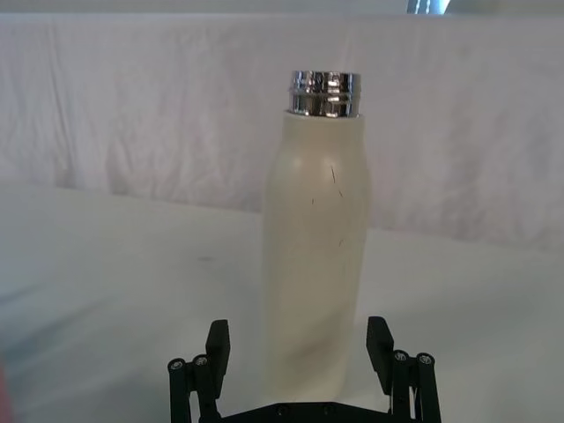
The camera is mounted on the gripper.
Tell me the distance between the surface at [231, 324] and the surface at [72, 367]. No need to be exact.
13cm
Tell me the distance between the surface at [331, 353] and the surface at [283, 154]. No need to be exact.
13cm
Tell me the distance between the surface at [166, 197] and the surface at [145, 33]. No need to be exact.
28cm
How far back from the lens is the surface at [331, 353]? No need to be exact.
23cm
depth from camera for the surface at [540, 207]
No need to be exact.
50cm
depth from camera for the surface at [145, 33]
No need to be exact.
55cm
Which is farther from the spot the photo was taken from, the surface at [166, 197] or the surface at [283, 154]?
the surface at [166, 197]
